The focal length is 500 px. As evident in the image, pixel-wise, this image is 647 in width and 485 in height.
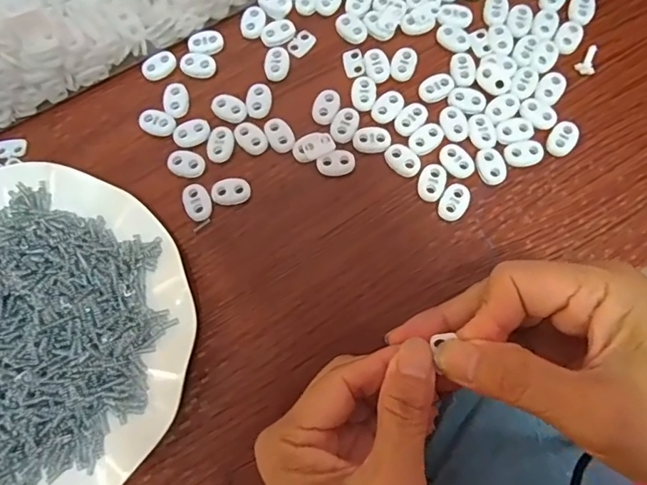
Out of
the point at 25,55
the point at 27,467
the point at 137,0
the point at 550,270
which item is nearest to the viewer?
the point at 550,270

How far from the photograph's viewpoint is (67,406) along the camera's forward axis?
0.253 meters

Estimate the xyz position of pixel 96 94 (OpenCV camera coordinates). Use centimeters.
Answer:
(-14.7, -9.6, 32.5)

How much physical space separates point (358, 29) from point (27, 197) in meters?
0.222

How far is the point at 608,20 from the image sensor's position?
32.2 centimetres

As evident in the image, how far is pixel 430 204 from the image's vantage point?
29.3 cm

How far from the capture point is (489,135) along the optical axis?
0.300 metres

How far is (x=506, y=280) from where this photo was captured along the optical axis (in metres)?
0.209

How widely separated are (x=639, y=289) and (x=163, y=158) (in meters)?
0.253

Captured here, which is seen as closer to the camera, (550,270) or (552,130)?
(550,270)

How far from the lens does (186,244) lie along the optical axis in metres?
0.295

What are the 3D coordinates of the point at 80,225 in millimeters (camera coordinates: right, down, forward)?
(-135, -10, 278)

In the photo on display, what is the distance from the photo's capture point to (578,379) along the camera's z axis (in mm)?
183

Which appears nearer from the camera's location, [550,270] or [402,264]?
[550,270]

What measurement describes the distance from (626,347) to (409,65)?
0.672 feet

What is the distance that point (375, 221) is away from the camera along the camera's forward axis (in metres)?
0.292

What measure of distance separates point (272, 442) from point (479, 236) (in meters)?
0.163

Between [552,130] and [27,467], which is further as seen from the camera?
[552,130]

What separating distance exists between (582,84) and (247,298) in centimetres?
24.3

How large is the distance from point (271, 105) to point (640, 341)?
23.1 centimetres

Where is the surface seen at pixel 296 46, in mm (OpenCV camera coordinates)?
(-18, -126, 324)

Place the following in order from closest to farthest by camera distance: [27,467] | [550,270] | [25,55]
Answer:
[550,270] < [27,467] < [25,55]

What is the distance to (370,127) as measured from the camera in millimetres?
303
